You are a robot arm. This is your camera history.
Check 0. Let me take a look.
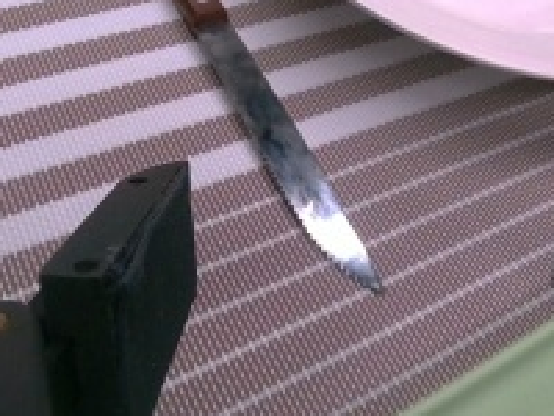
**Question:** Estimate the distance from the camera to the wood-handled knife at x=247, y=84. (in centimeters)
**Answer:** 20.1

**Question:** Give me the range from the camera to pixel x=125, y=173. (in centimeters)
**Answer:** 18.3

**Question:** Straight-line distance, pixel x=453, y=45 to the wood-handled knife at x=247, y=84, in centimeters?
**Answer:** 6.7

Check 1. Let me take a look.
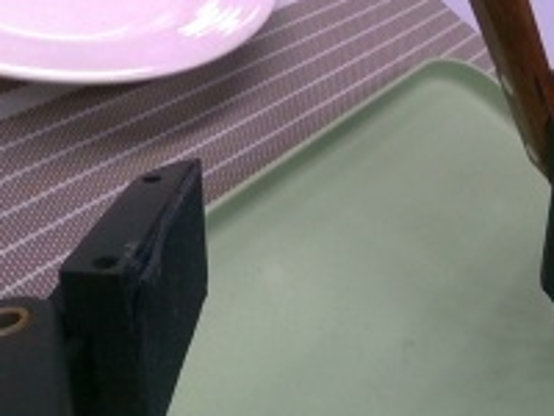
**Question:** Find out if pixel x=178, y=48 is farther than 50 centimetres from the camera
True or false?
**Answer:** False

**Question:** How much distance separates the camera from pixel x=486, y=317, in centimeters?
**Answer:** 25.6

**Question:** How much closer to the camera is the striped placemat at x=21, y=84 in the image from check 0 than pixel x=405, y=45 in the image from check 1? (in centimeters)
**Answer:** 15.9

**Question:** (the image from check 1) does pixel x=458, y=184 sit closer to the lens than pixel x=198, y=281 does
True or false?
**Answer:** False

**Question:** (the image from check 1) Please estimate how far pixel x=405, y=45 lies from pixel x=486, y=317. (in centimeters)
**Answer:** 17.4

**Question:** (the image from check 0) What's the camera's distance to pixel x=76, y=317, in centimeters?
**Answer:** 7.3

